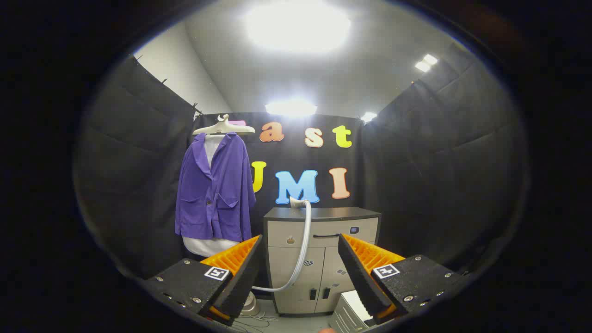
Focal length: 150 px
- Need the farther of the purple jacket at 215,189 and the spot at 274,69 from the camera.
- the spot at 274,69
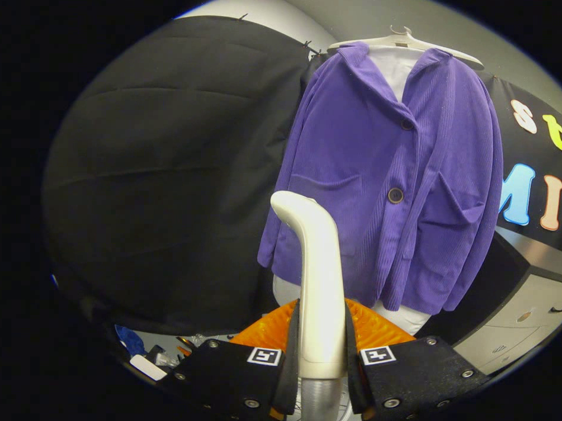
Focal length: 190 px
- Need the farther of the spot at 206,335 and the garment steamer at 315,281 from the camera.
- the spot at 206,335
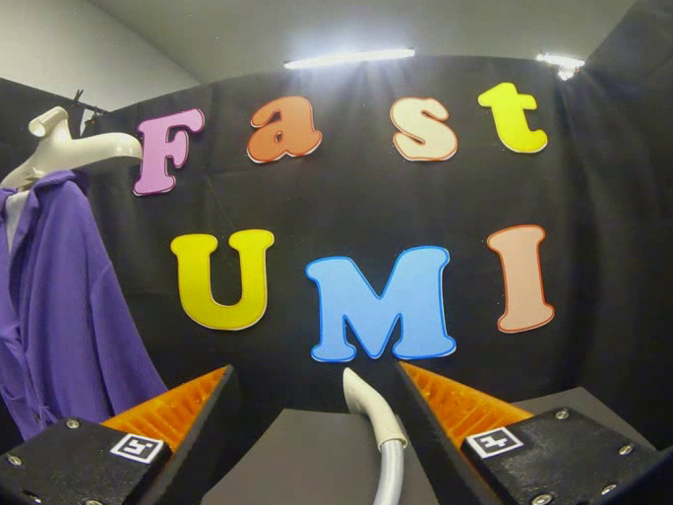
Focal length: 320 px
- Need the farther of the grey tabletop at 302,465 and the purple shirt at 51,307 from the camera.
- the grey tabletop
